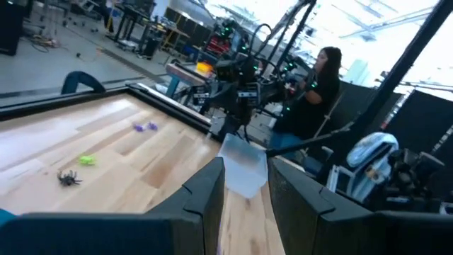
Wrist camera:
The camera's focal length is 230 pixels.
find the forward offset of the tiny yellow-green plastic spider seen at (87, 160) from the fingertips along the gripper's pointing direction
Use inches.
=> 9.8 in
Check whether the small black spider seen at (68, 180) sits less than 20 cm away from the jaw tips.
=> no
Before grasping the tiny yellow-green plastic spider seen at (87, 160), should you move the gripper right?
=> no
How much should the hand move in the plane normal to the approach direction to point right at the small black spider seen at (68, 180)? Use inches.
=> 9.6 in left, 5.0 in down
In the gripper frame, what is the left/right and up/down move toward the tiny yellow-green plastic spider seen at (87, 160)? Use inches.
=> 9.9 in left, 5.0 in down
